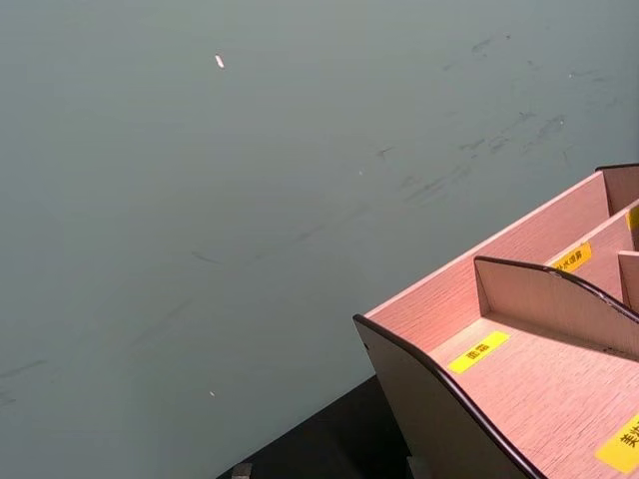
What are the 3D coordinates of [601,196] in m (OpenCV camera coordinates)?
(0.234, -0.031, 0.325)

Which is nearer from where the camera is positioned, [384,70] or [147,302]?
[147,302]

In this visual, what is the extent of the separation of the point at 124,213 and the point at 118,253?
37 millimetres

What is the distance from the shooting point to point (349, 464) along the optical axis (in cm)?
34.9

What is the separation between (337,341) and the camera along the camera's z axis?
44.4 cm

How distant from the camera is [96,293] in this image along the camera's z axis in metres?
0.342

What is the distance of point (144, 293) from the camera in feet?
1.166

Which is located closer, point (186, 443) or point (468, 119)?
point (186, 443)

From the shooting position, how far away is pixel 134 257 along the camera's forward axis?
34.7 centimetres

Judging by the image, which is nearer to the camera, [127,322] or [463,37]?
[127,322]

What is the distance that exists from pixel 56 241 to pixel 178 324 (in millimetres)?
125

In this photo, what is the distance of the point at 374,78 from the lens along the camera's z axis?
40.5cm

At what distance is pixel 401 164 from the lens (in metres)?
0.436

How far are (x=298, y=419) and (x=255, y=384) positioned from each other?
0.228ft

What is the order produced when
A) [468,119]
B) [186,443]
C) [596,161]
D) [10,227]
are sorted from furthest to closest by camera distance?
1. [596,161]
2. [468,119]
3. [186,443]
4. [10,227]

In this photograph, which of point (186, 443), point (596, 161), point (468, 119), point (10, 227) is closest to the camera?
point (10, 227)

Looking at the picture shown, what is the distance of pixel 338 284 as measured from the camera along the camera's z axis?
1.413ft

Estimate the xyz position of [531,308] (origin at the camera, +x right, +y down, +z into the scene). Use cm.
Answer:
(14.1, 5.0, 26.2)

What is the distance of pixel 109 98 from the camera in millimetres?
320

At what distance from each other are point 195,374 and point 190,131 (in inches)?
9.19

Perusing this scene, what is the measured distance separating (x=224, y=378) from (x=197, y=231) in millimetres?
155

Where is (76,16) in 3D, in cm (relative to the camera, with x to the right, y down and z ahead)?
(-19.1, -16.9, 30.3)

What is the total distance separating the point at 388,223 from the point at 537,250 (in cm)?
16.7
